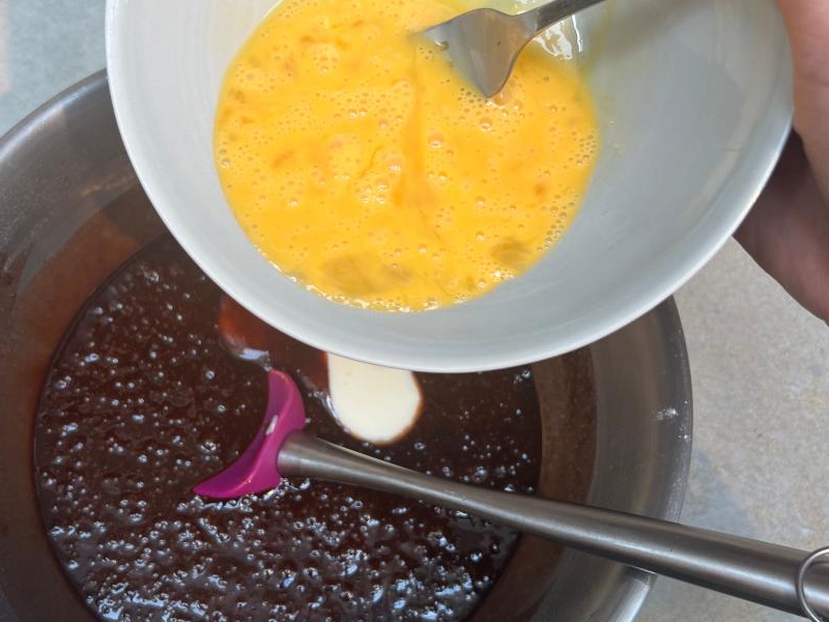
Prompt: Is the beaten egg at (395, 147) out past 90 centimeters from the camera?
Response: nope

Prompt: Is the chocolate batter at (278, 544) out past 20 centimeters from the camera?
Response: yep

Prompt: Is point (103, 274) out past 70 centimeters from the camera?
Response: nope

Prompt: Is point (207, 130) out past 20 centimeters from the camera?
Response: yep

